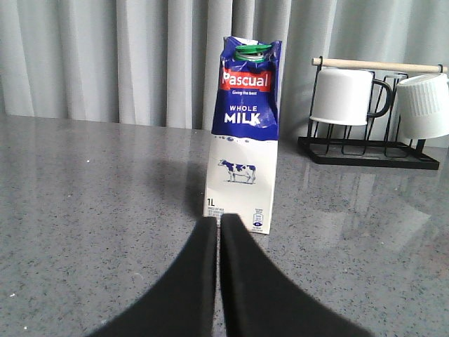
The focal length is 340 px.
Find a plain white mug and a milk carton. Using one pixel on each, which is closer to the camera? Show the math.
Plain white mug: at (342, 97), depth ~ 57.1 cm
Milk carton: at (240, 178), depth ~ 35.6 cm
Depths: 35.6 < 57.1
Answer: milk carton
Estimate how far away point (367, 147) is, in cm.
70.8
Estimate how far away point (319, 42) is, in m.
0.739
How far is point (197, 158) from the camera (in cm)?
60.0
